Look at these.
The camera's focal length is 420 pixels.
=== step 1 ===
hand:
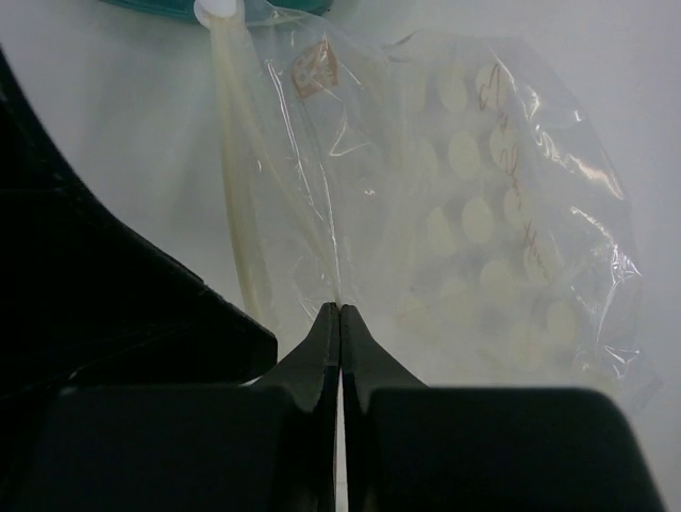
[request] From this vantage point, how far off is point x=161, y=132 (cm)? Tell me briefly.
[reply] Close to 28 cm.
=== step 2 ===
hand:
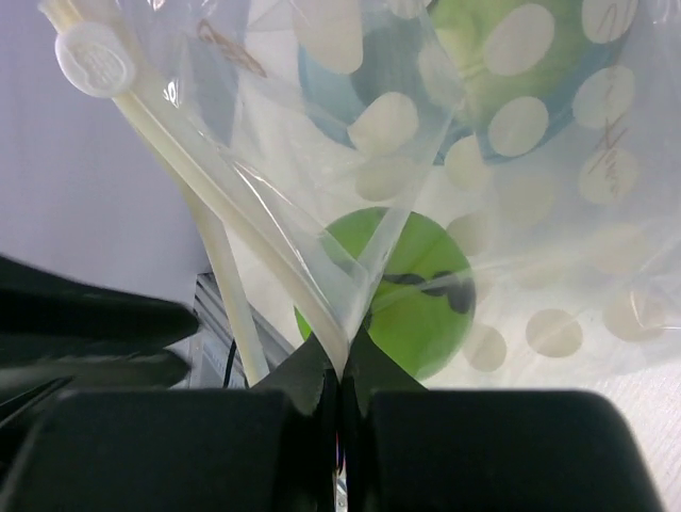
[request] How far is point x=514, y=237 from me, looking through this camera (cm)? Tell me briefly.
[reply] Estimated at 27 cm.
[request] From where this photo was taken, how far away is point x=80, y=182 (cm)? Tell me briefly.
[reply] Somewhere near 56 cm.
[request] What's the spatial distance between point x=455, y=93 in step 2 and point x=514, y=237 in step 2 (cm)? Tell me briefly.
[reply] My estimate is 10 cm.
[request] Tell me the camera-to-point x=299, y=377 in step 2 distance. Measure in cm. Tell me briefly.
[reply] I'd estimate 8 cm.
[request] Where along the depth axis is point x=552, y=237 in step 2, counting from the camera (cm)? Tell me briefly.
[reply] I'd estimate 26 cm.
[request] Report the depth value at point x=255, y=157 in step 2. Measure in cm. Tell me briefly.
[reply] 30 cm or so.
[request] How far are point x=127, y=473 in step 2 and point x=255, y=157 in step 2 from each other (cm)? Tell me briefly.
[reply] 29 cm
